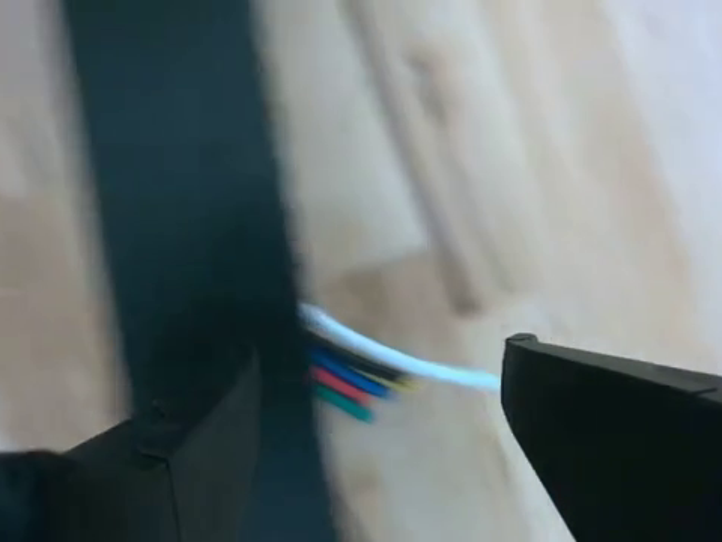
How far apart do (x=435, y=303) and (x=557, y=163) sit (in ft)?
0.220

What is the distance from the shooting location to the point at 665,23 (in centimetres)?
18.1

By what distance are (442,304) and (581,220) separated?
5.9cm

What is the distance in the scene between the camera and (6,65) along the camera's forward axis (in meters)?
0.163

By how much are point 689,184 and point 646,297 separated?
0.044m

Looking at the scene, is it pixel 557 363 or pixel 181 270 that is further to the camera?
pixel 181 270

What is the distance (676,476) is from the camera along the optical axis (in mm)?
62

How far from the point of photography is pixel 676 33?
0.595ft

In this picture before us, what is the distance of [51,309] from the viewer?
0.554ft

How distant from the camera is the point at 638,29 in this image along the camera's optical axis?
0.591 feet

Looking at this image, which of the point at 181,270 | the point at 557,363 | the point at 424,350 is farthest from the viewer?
the point at 424,350

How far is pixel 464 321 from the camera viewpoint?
0.596 ft

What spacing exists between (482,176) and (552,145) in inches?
1.11

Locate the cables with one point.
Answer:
(355, 378)

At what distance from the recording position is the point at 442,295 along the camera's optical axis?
0.180m

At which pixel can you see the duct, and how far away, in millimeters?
(175, 181), 160 millimeters

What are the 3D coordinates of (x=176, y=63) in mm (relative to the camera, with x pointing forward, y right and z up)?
(161, -62, 70)

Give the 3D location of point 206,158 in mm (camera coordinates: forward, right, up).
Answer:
(161, -52, 38)

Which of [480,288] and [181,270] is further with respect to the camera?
[480,288]
